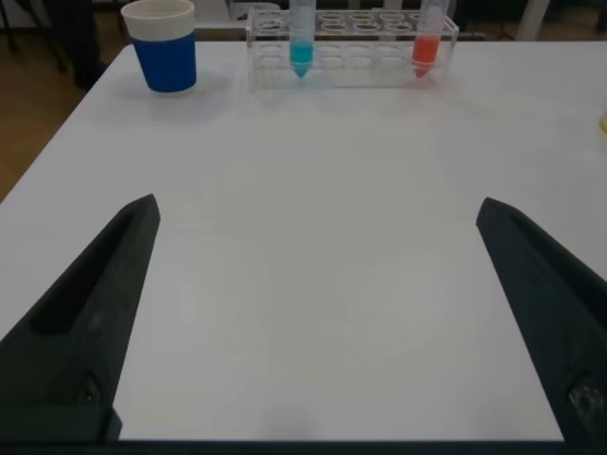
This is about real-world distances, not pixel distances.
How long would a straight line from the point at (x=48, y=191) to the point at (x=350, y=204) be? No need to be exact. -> About 265 millimeters
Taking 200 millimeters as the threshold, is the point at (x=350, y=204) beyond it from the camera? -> Yes
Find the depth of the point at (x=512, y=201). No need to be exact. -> About 358 millimeters
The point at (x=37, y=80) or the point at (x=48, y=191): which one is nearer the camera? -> The point at (x=48, y=191)
